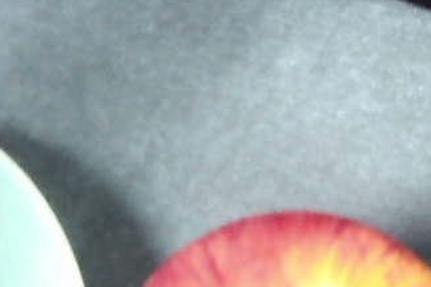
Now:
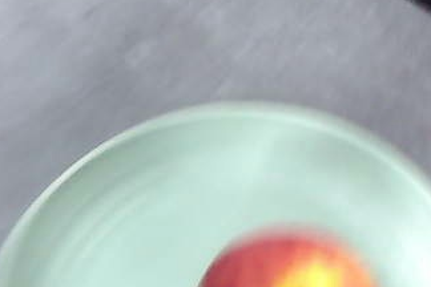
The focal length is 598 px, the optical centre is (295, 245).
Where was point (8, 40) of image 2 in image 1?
out of view
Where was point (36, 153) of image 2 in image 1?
out of view
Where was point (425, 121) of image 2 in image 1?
[78, 73]
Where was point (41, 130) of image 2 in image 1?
out of view
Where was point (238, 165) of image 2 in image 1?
out of view
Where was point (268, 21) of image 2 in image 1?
out of view
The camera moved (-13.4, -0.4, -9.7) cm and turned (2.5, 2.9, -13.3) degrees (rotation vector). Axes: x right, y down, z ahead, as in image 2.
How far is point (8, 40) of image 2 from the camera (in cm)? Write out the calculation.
Same point in image 1: out of view, so can't triangulate
Depth by eye: about 32.2 cm
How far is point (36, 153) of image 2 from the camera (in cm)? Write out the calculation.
Same point in image 1: out of view, so can't triangulate
Depth by eye: about 29.5 cm
